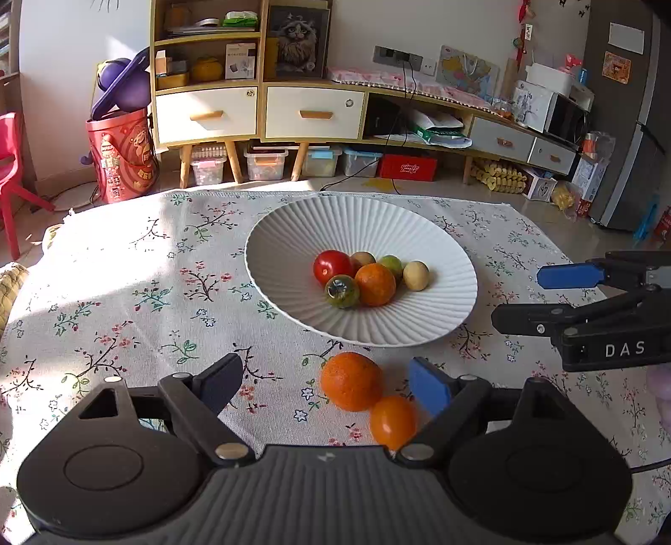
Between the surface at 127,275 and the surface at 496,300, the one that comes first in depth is the surface at 127,275.
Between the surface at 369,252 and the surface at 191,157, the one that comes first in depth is the surface at 369,252.
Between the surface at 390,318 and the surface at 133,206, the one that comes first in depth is the surface at 390,318.
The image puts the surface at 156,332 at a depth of 22.4 cm.
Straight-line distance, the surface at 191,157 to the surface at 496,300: 113.0 cm.
